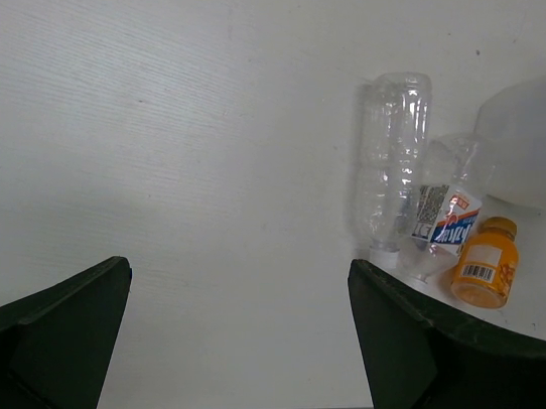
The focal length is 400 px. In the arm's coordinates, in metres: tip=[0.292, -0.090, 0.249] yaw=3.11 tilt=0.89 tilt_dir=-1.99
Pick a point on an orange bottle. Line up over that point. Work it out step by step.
Orange bottle: at (484, 276)
Spot straight below the gripper: (136, 221)
Gap right in the image ≈ 0.402 m
Gap up in the image ≈ -0.076 m
Image right, in the arm's axes = (cos(yaw), sin(yaw)) = (cos(3.11), sin(3.11)) = (-1.000, 0.032)
Image up, in the arm's axes = (-sin(yaw), cos(yaw)) = (-0.032, -1.000)
Move = gap right × image right + gap up × image up = 0.402 × (-1.000, 0.032) + (-0.076) × (-0.032, -1.000) = (-0.400, 0.089) m
New position = tip + move = (0.292, -0.090) + (-0.400, 0.089) = (-0.108, -0.001) m
Length of the move = √((-0.400)² + 0.089²) = 0.410 m
Lined up already (within 0.02 m)? 0.410 ≥ 0.02, so no
